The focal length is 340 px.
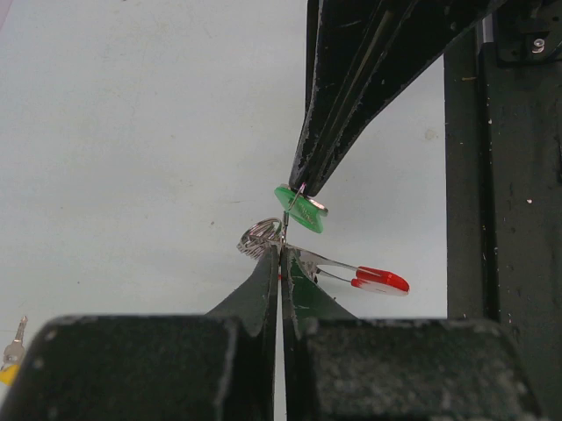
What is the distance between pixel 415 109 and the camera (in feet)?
1.227

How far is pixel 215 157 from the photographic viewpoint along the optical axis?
0.416 m

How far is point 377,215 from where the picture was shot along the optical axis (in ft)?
1.154

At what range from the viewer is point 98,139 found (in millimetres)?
468

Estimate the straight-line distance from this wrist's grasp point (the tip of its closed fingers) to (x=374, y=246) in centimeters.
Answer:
21.6

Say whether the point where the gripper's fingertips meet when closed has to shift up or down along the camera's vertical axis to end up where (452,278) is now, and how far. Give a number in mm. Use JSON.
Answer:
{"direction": "down", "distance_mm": 44}

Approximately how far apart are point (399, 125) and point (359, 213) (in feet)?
0.354

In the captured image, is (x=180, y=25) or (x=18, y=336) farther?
(x=180, y=25)

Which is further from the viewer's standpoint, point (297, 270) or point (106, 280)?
point (106, 280)

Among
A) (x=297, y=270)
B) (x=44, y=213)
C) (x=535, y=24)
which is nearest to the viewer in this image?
(x=297, y=270)

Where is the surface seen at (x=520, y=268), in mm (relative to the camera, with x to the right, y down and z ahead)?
(213, 50, 306)

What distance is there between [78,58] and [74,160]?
175mm

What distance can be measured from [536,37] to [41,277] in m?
0.632

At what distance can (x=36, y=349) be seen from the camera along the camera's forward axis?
1.27 inches

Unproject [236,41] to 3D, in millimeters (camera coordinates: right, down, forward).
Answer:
(-64, -231, 458)

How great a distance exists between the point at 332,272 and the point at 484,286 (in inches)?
5.52

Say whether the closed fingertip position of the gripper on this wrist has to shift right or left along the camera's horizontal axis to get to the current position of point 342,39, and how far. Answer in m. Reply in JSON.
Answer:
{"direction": "right", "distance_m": 0.018}

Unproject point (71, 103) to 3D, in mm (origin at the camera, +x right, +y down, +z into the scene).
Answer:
(-311, -160, 498)

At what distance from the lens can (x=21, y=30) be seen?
56.9 cm

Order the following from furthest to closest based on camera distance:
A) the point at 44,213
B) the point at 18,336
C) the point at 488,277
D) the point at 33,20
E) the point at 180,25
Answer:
the point at 33,20
the point at 180,25
the point at 44,213
the point at 18,336
the point at 488,277

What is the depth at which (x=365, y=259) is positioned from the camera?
0.343 m

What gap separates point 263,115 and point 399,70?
0.334 metres

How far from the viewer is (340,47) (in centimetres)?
9.6

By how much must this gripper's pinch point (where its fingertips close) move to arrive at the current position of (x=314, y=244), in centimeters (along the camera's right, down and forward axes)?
(3.4, 1.5, 20.9)

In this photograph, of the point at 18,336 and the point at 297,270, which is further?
the point at 18,336

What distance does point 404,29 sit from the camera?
0.089 metres

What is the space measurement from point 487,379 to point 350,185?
34.4 centimetres
